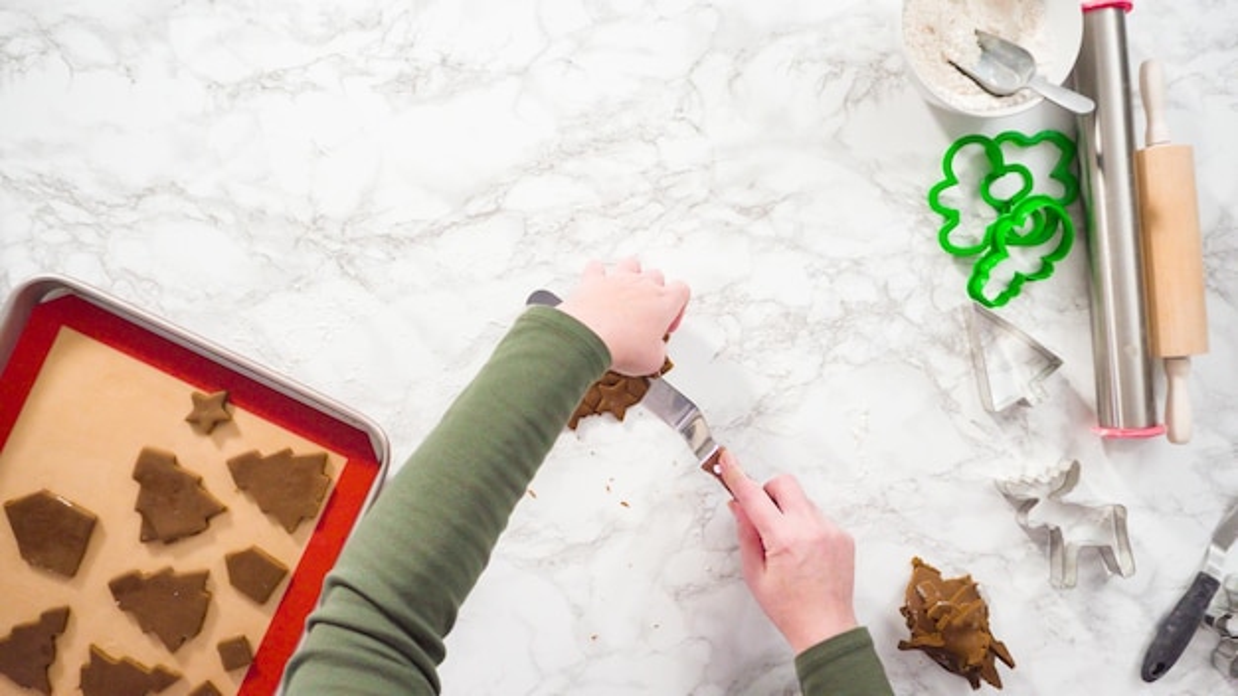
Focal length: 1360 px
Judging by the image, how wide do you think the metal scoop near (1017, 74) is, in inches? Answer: around 1.7 inches
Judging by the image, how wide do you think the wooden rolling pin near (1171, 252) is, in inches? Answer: around 1.9 inches
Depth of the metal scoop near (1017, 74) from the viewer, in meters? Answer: around 1.142 meters
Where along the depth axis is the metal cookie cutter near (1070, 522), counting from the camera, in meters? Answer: around 1.213 meters
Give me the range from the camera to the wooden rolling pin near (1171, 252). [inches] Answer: around 45.8 inches
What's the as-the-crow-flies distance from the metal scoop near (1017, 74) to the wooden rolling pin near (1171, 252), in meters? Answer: around 0.204 meters
